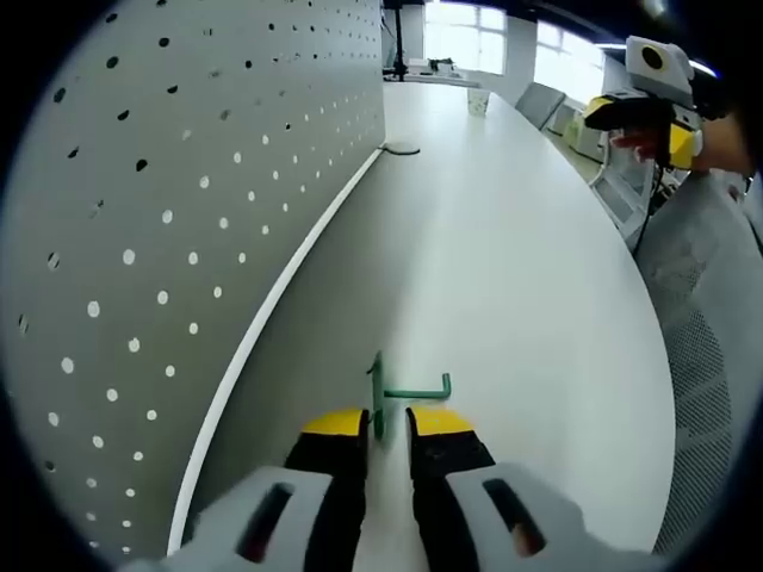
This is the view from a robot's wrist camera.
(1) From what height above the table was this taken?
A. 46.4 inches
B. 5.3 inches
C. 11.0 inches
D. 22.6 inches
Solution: B
